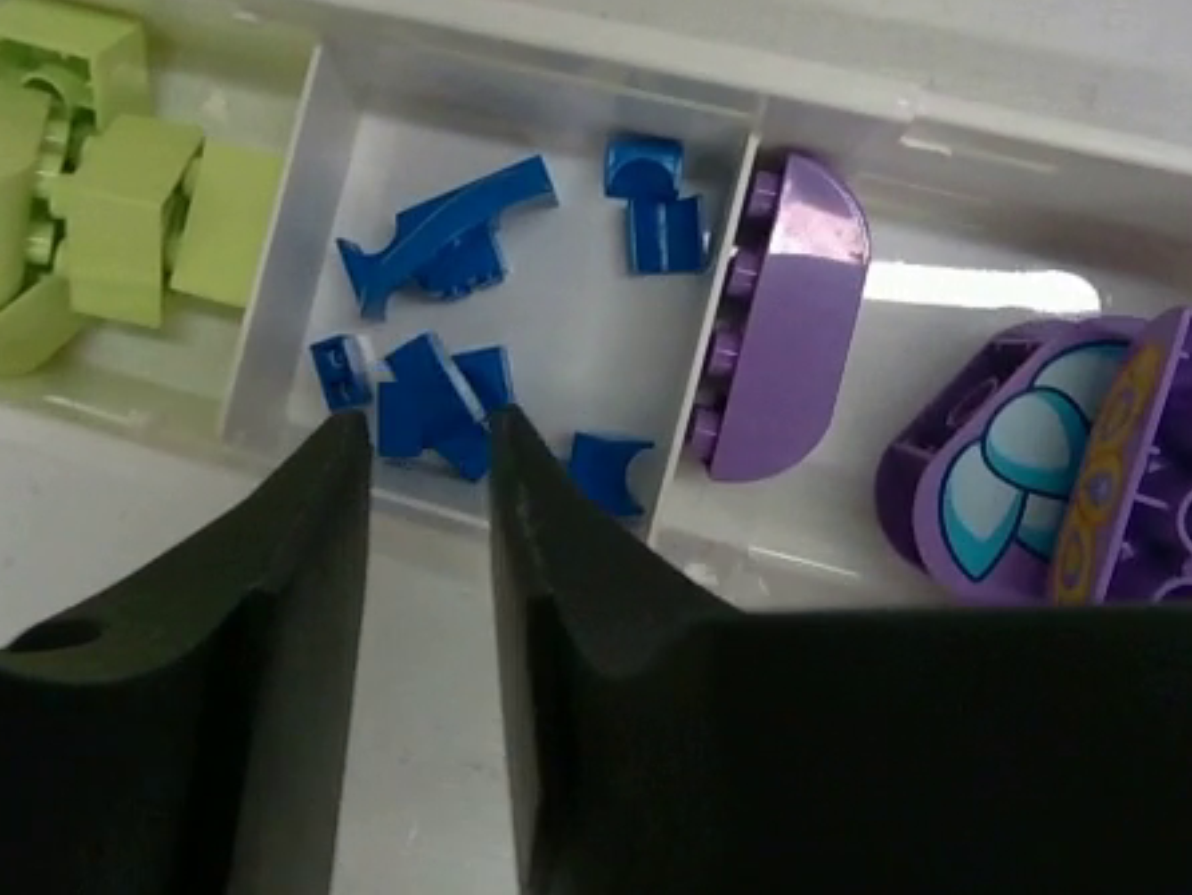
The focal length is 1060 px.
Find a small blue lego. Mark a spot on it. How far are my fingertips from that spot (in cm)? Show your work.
Where the fingertips would meet: pixel (427, 430), depth ≈ 14.9 cm
Small blue lego: pixel (640, 164), depth ≈ 21.8 cm
Ahead = object depth - fingertip depth = 21.8 - 14.9 = 6.9 cm
Right of the fingertips ≈ 4.1 cm
Down from the fingertips ≈ -4.6 cm
Distance = sqrt(ahead^2 + right^2 + down^2) = sqrt(6.9^2 + 4.1^2 + (-4.6)^2) = 9.3 cm
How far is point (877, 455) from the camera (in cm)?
22.6
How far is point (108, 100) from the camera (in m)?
0.223
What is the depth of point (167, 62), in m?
0.248
